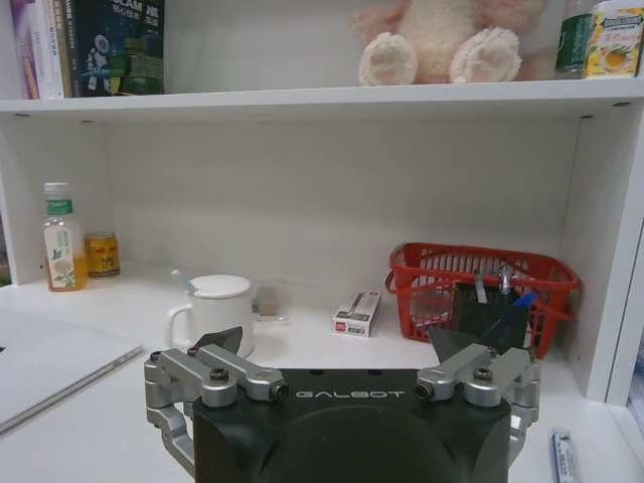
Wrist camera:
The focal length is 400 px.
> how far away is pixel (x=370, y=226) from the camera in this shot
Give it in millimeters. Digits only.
741
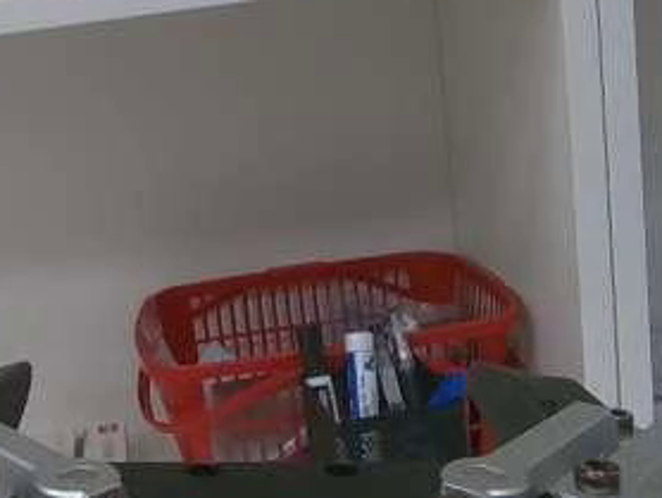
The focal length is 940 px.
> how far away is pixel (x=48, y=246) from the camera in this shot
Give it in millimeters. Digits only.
719
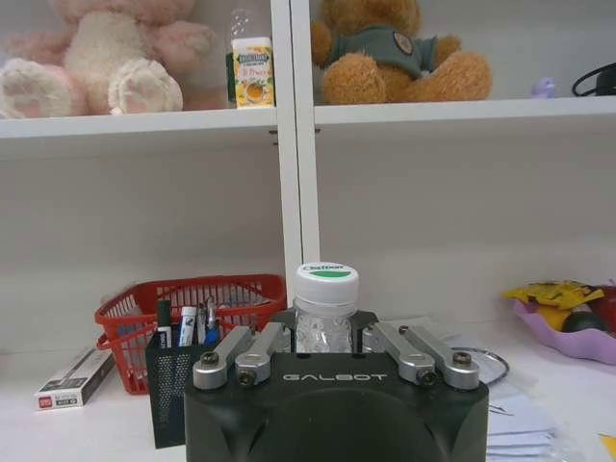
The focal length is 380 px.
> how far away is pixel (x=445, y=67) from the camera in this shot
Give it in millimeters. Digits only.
437
